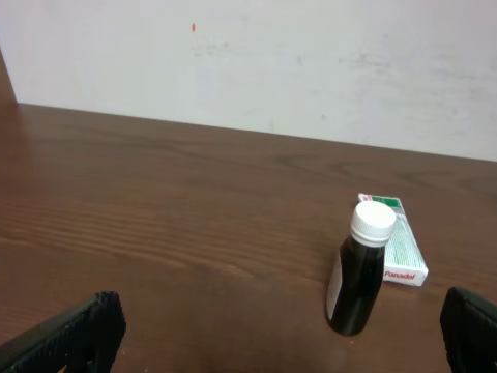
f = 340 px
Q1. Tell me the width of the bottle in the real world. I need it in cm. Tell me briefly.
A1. Approximately 3.6 centimeters.

